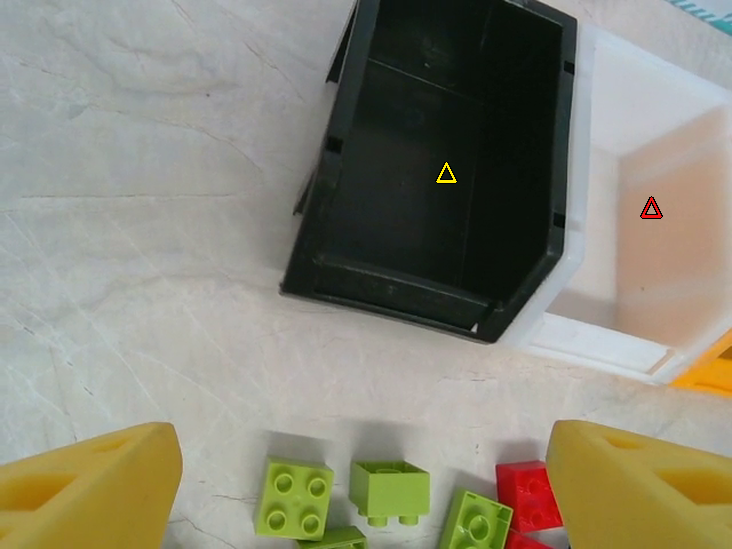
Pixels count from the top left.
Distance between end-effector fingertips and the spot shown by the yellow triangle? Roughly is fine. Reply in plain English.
Estimated at 0.23 m.
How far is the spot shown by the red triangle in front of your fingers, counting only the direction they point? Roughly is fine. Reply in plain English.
Estimated 0.23 m.
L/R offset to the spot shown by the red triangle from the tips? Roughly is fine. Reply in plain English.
Around 0.20 m right.
